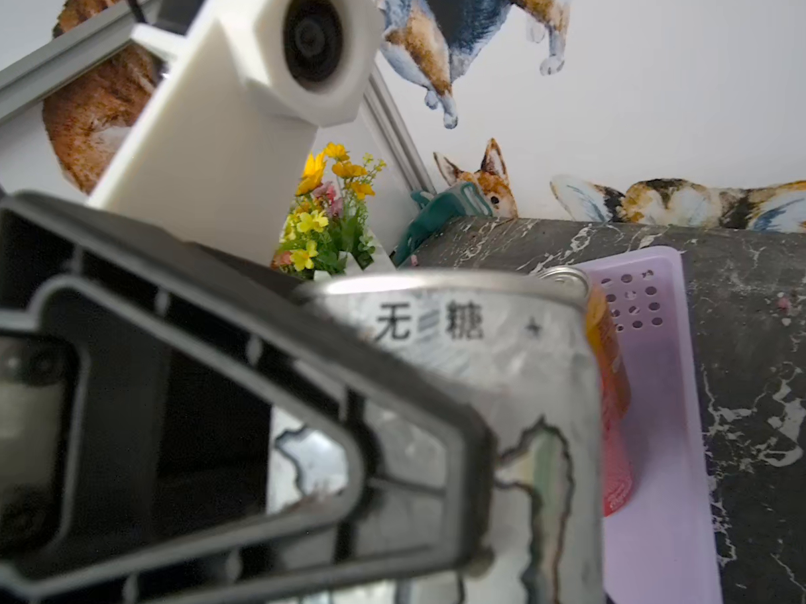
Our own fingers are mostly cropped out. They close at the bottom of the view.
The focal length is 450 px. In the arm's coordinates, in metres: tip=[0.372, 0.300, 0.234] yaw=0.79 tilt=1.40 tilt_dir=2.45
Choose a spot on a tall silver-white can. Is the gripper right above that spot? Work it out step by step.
Tall silver-white can: at (433, 368)
Going straight down, the gripper lands: below the picture
Error right in the picture ≈ 0.025 m
Error up in the picture ≈ 0.000 m
Picture right, in the arm's axes = (cos(yaw), sin(yaw)) = (cos(0.79), sin(0.79)) = (0.704, 0.710)
Picture up, in the arm's axes = (-sin(yaw), cos(yaw)) = (-0.710, 0.704)
Move = error right * picture right + error up * picture up = 0.025 * (0.704, 0.710) + 0.000 * (-0.710, 0.704) = (0.018, 0.018) m
Target = tip + move = (0.372, 0.300) + (0.018, 0.018) = (0.390, 0.318) m
Length of the move = sqrt(0.018^2 + 0.018^2) = 0.025 m
Lined up (within 0.02 m)? 0.025 >= 0.02, so no
